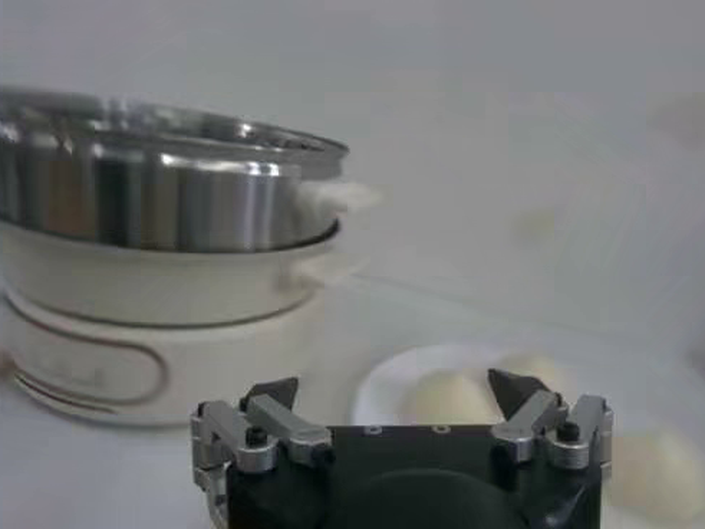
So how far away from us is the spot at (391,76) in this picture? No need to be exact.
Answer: 26 inches
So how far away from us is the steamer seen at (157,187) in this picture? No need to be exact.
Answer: 11 inches
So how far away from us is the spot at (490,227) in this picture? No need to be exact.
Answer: 26 inches
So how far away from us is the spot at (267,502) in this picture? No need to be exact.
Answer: 5 inches
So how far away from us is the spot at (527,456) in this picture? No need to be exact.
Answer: 6 inches
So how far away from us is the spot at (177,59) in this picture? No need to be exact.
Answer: 30 inches
